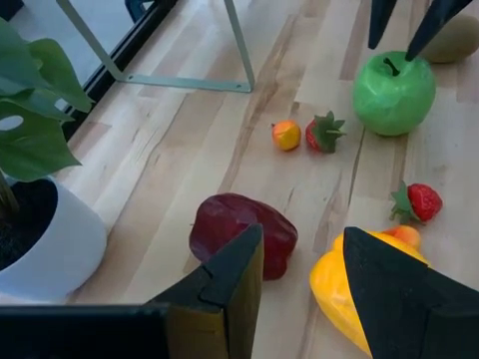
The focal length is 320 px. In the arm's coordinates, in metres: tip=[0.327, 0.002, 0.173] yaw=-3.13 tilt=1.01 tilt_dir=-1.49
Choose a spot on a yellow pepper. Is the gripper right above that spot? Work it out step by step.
Yellow pepper: at (335, 286)
Going straight down, the gripper lands at: (314, 342)
Offset right in the image: about 0.016 m
Offset up in the image: about 0.019 m
Image right, in the arm's axes = (cos(yaw), sin(yaw)) = (cos(-3.13), sin(-3.13)) = (-1.000, -0.012)
Image up, in the arm's axes = (-sin(yaw), cos(yaw)) = (0.012, -1.000)
Move = offset right * image right + offset up * image up = 0.016 * (-1.000, -0.012) + 0.019 * (0.012, -1.000) = (-0.016, -0.019) m
Goal = tip + move = (0.327, 0.002) + (-0.016, -0.019) = (0.311, -0.017) m
Length of the move = sqrt((-0.016)^2 + (-0.019)^2) = 0.025 m
Lined up (within 0.02 m)? 0.025 >= 0.02, so no
